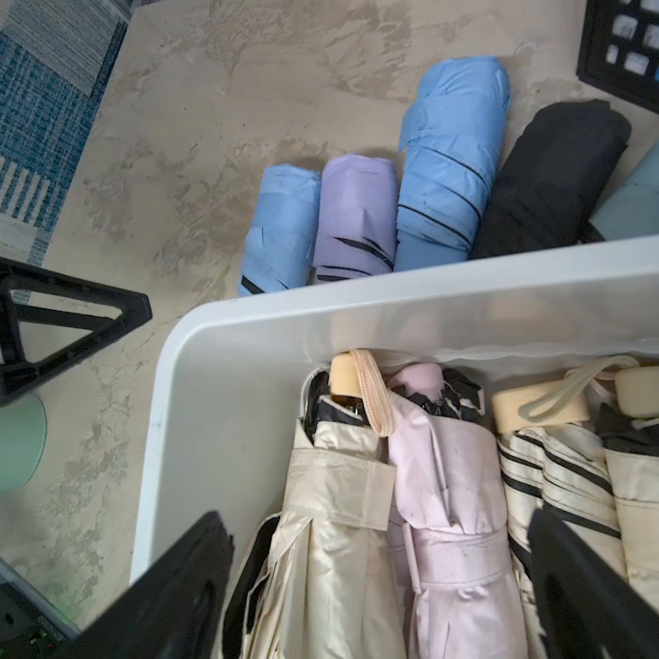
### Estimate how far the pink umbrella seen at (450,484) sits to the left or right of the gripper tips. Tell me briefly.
Best guess: 3.7 cm right.

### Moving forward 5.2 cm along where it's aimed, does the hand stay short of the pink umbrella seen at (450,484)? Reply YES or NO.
YES

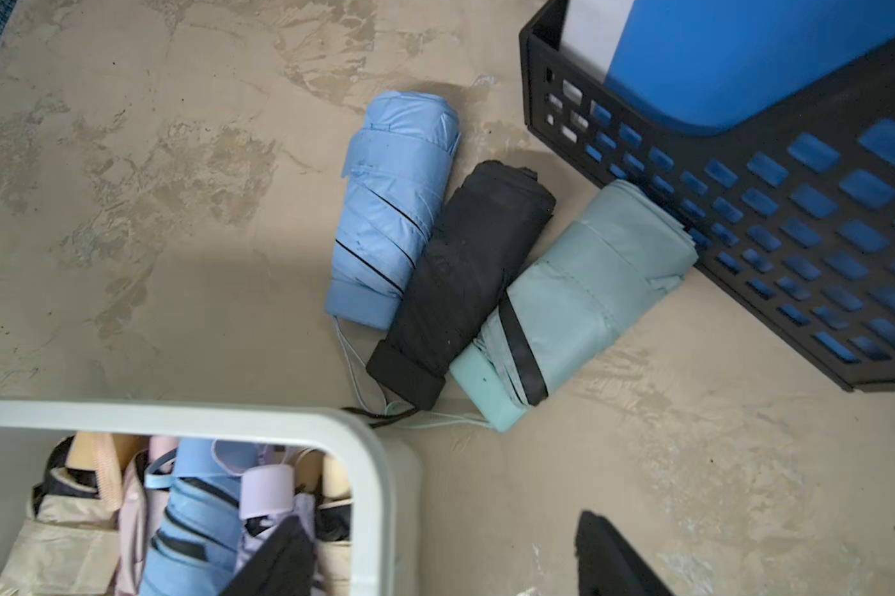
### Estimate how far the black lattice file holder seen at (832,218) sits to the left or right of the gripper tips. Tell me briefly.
Best guess: 15.6 cm right.

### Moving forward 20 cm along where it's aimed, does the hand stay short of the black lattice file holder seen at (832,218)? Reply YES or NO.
NO

